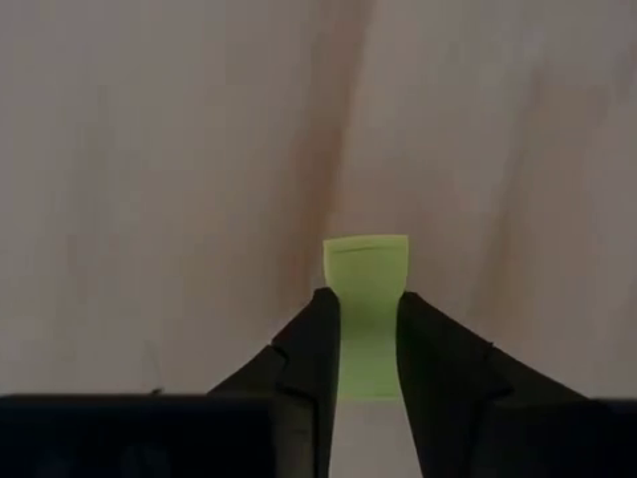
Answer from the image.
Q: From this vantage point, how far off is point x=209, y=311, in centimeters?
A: Around 13.1 cm.
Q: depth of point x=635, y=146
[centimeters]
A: Around 12.3 cm.
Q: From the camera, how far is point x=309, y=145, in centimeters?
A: Around 12.4 cm.
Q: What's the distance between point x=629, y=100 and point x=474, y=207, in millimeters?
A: Around 54 mm.
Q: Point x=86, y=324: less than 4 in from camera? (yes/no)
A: No.
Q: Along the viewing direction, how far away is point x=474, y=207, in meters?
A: Around 0.126 m.
